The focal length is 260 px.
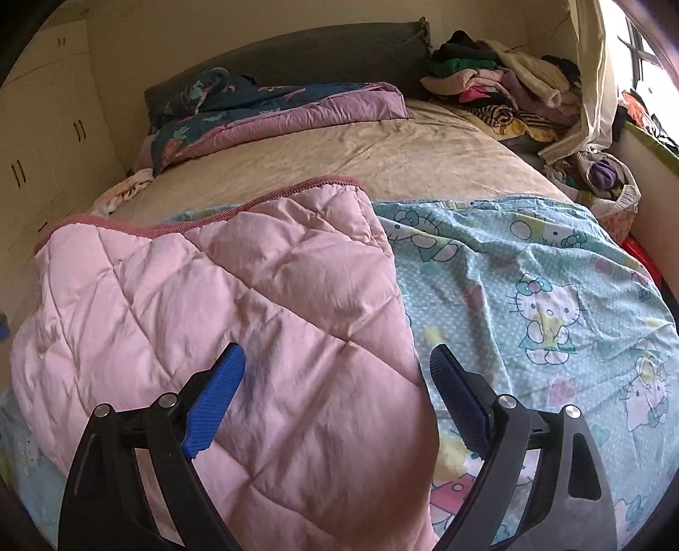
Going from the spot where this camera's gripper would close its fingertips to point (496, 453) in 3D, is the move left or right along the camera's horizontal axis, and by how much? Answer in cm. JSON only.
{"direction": "right", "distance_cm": 3.9}

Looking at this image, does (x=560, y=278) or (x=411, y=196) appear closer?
(x=560, y=278)

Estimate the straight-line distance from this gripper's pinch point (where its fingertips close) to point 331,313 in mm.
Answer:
19

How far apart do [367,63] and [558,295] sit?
1.720 m

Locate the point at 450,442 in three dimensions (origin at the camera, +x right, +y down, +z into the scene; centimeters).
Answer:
(7.7, 11.2, 13.9)

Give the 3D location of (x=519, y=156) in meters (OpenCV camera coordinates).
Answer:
(0.938, -0.627, 0.991)

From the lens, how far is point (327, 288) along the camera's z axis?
0.142 meters

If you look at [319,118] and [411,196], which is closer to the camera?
[411,196]

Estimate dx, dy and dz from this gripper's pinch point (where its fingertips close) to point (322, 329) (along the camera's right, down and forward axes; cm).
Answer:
(-0.9, -1.0, 0.4)

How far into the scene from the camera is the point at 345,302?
0.135m

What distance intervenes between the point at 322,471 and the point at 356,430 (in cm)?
2.4

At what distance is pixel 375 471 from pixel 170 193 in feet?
2.808

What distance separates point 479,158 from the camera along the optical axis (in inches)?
19.38

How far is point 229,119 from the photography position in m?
0.892

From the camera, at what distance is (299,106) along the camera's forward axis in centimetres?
88.6

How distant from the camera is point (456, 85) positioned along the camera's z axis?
37.52 inches

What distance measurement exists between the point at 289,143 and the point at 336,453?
0.874 meters

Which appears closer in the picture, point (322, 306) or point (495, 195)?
point (322, 306)

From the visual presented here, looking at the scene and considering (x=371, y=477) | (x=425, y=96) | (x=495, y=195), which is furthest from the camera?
(x=425, y=96)

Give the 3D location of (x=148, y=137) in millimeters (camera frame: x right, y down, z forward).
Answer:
(-1100, -817, 1052)

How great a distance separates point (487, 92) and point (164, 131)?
1.662m

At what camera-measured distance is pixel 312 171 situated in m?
0.536

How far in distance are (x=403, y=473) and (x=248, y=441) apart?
71mm

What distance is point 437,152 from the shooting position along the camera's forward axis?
21.06 inches

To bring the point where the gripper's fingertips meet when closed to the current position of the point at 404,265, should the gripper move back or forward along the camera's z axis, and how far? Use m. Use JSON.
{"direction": "forward", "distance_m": 0.152}

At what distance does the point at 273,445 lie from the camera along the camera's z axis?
0.098 metres

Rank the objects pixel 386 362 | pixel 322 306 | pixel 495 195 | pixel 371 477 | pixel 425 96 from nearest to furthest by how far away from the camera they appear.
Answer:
pixel 371 477 < pixel 386 362 < pixel 322 306 < pixel 495 195 < pixel 425 96
